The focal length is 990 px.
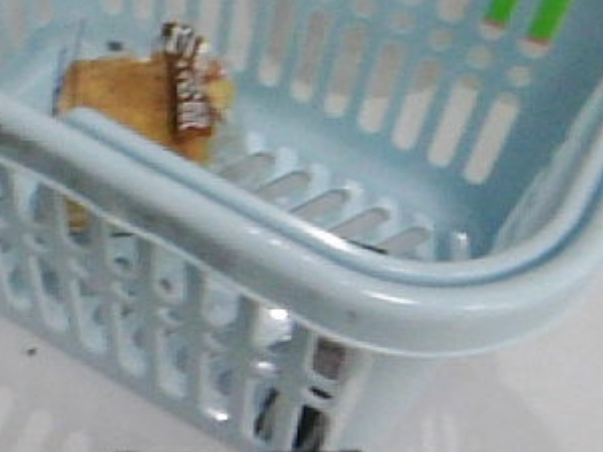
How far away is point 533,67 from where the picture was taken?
41.8 cm

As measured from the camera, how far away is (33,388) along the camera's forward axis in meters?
0.411

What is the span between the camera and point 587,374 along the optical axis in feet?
1.499

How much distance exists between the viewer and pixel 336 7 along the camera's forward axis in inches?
17.63

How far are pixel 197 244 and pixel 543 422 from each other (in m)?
0.244

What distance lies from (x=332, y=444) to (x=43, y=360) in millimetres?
140

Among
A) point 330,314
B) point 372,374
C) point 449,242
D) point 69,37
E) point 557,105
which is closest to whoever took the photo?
point 330,314

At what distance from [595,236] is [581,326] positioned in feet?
0.749

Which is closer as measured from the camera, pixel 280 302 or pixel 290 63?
pixel 280 302

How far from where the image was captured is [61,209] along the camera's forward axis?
0.313 meters

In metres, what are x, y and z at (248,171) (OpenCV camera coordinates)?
(-0.026, -0.027, 0.491)

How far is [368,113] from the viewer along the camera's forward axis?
48.8 centimetres

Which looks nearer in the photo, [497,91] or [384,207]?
[497,91]

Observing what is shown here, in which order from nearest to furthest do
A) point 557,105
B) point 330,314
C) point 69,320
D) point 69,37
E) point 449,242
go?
point 330,314 → point 69,320 → point 557,105 → point 449,242 → point 69,37

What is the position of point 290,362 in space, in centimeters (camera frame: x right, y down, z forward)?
(-0.4, 4.4, 31.4)

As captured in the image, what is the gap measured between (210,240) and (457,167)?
0.250 m

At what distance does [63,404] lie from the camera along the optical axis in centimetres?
40.8

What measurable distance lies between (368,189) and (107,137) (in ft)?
0.822

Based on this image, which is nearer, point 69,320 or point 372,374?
point 372,374

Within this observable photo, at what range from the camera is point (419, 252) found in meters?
0.474

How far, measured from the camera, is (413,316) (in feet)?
0.780

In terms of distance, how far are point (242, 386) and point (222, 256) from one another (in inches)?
4.41

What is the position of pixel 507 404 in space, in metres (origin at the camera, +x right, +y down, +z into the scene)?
(0.090, 0.078, 0.440)
